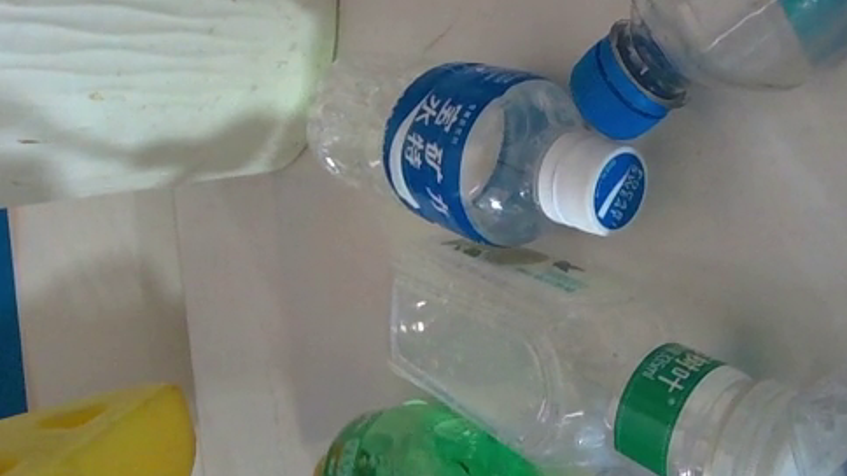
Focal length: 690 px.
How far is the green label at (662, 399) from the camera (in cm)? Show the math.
Actual span ≈ 3.5 cm
Edges: (633, 459), (687, 348)
Span in pixels = √((687 - 633)² + (459 - 348)²) = 123 px
Depth = focal length × actual span / span in pixels = 690 × 3.5 / 123 = 19.6 cm
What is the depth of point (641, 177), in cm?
21.9
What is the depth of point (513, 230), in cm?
23.7
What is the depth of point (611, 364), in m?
0.205
